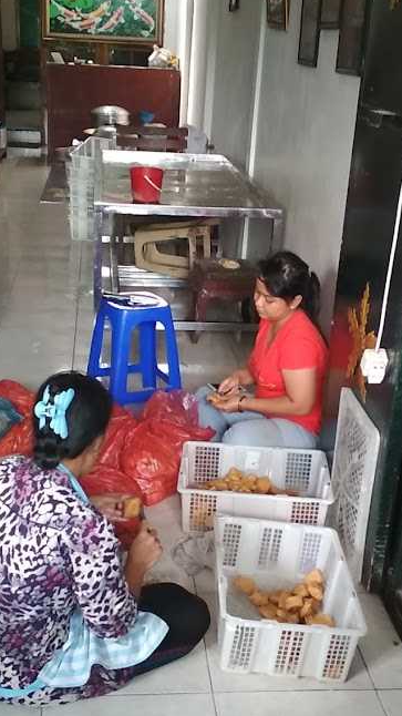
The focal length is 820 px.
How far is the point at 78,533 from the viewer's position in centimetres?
151

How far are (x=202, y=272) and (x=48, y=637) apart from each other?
250 cm

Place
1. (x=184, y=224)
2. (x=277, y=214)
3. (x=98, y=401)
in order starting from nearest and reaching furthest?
(x=98, y=401) < (x=277, y=214) < (x=184, y=224)

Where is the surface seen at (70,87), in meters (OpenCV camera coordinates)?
(-1.40, -2.88, 8.96)

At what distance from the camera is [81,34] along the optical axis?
33.0 feet

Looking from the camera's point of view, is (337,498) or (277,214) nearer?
(337,498)

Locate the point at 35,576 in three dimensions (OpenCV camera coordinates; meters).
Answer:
(-0.31, 0.41, 1.52)

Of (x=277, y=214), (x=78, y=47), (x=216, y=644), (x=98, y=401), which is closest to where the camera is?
(x=98, y=401)

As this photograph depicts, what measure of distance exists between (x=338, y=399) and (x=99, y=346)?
3.97ft

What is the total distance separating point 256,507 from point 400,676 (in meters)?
0.63

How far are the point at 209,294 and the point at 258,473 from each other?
141 cm

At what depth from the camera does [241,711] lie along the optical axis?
71.4 inches

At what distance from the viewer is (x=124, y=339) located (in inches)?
124

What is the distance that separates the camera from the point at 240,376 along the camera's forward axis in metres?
2.90

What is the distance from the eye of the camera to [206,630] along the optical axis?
1.99 meters

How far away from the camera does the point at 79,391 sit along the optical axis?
1512 mm

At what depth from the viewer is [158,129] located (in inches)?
264

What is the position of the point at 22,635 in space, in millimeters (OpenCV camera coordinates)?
(-358, 557, 1616)

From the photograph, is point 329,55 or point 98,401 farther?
point 329,55

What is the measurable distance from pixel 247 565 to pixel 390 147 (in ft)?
3.80

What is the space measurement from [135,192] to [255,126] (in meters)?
1.13

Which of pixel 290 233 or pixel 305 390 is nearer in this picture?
pixel 305 390

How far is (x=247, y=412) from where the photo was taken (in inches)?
111
